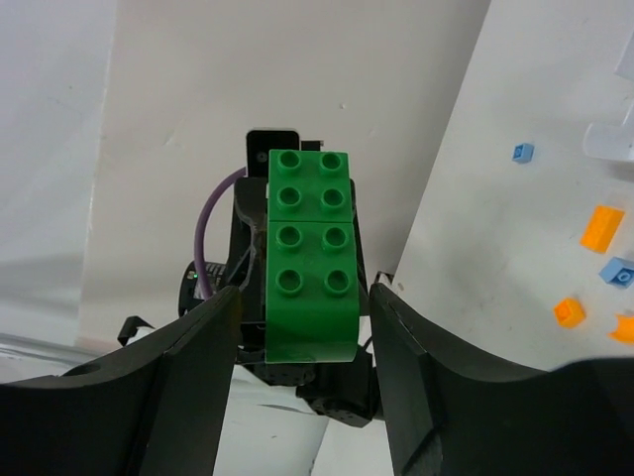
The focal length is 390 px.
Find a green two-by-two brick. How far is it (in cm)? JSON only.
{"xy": [311, 248], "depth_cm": 14.0}
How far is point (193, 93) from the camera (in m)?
0.65
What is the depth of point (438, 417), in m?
0.06
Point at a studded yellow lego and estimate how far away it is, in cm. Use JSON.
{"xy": [606, 218], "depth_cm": 27.3}
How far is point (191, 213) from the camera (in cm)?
71.3
